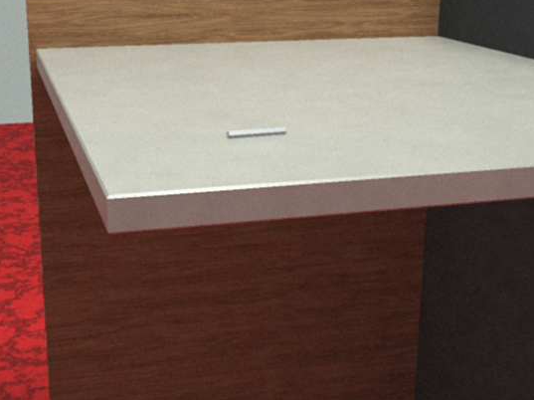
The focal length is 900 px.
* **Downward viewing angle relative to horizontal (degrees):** 17
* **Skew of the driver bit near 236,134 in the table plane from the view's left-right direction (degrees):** 21
